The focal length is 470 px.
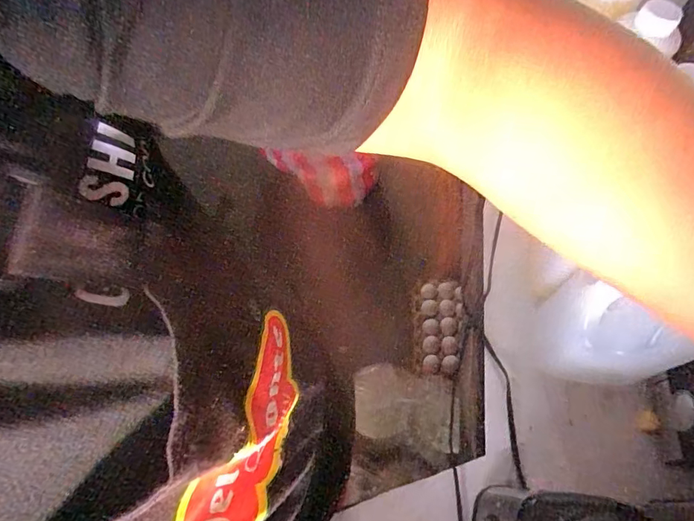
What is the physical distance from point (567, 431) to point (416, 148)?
0.492 meters

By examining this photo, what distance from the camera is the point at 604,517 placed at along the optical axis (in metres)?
0.411

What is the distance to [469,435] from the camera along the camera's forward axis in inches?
25.01

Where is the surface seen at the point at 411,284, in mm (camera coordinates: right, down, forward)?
(175, 66, 1273)

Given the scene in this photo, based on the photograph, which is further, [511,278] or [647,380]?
[511,278]

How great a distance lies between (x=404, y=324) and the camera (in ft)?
4.103

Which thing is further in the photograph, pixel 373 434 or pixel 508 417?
pixel 373 434

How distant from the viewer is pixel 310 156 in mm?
1392

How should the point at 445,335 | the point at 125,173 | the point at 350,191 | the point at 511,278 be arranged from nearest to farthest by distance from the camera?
the point at 125,173 → the point at 511,278 → the point at 445,335 → the point at 350,191

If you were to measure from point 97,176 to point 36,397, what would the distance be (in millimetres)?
80

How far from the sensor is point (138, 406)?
171 millimetres

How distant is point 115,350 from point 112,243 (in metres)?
0.038

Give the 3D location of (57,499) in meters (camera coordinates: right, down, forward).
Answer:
(-0.101, 0.084, 0.164)

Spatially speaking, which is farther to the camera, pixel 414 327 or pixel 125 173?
pixel 414 327

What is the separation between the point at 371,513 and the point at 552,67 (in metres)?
0.506

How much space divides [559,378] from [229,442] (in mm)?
533

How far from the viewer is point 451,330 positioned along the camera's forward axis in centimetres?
120.8

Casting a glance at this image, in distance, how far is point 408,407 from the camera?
2.377 ft

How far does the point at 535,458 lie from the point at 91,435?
0.533m

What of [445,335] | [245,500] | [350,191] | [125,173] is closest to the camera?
[125,173]

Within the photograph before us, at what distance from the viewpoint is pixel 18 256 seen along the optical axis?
14.6 centimetres

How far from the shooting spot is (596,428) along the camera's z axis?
56.2 cm

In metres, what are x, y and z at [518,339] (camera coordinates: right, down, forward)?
(0.235, 0.108, 0.644)
